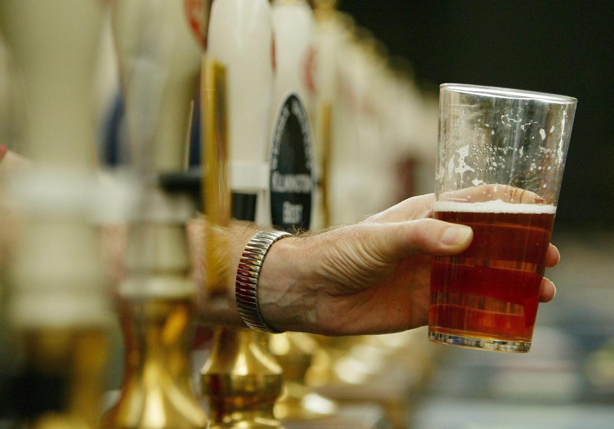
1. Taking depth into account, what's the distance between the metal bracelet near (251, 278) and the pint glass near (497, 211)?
17.7 centimeters.
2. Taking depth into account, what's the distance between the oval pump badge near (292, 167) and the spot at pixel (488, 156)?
20.0 centimeters.
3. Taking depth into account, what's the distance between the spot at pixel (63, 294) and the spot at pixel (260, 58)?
33.4 centimeters.
